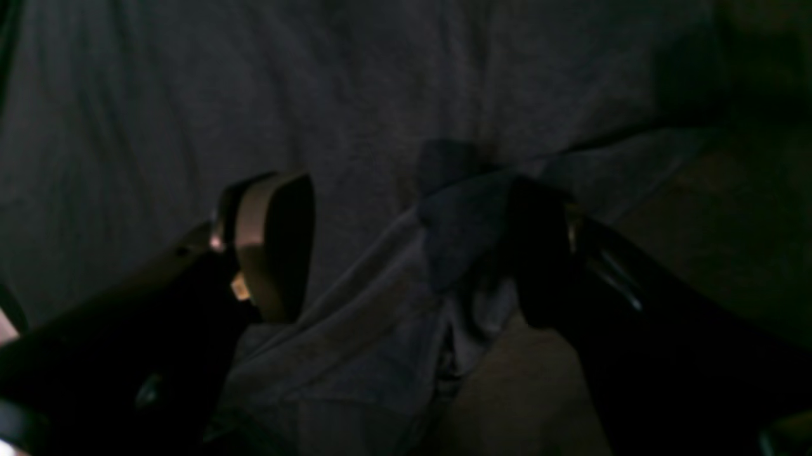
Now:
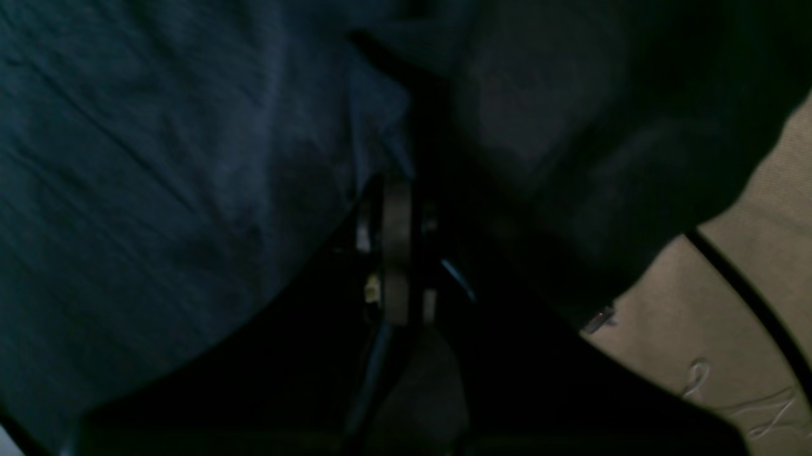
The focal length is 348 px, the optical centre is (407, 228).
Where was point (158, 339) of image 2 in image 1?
[342, 345]
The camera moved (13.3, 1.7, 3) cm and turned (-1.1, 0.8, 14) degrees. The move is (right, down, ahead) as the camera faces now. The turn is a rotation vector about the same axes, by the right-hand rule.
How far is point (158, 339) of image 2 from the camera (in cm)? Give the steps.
In image 1: (342, 345)
Lens distortion: small
With the camera's turn undone = (342, 345) rotated by (1.1, -0.8, -14) degrees = (367, 351)
Shift in x = 367 - 158 = 209 px
Pixels from centre = 367 - 407 = -40 px
Depth = (focal length * move right - pixels from centre * move ahead) / shift = (348 * 13.3 - (-40) * 3) / 209 = (4628.4 - (-120)) / 209 = 4748.4 / 209 = 22.7 cm
